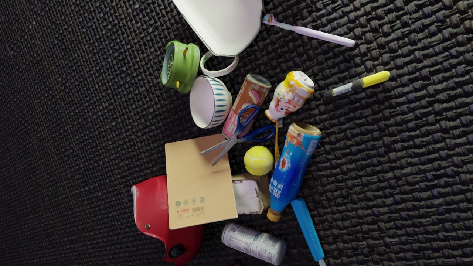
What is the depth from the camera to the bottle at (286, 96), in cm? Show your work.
Edges: (307, 76), (269, 119)
Physical size across the line of sight ≈ 11.5 cm
Size in the image = √((307 − 269)² + (119 − 76)²) = 57 px
Focal length ≈ 340 px
Depth = focal length × physical size ÷ size in the image = 340 × 11.5 ÷ 57 = 68.6 cm
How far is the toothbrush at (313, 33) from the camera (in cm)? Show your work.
Edges: (263, 17), (354, 46)
Physical size across the line of sight ≈ 18.2 cm
Size in the image = √((354 − 263)² + (46 − 17)²) = 96 px
Depth = focal length × physical size ÷ size in the image = 340 × 18.2 ÷ 96 = 64.5 cm
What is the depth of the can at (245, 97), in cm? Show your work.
Edges: (259, 75), (228, 138)
Physical size across the line of sight ≈ 15.3 cm
Size in the image = √((259 − 228)² + (138 − 75)²) = 70 px
Depth = focal length × physical size ÷ size in the image = 340 × 15.3 ÷ 70 = 74.3 cm
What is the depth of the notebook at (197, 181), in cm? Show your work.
Edges: (189, 139), (204, 223)
Physical size across the line of sight ≈ 19.2 cm
Size in the image = √((204 − 189)² + (223 − 139)²) = 85 px
Depth = focal length × physical size ÷ size in the image = 340 × 19.2 ÷ 85 = 76.8 cm
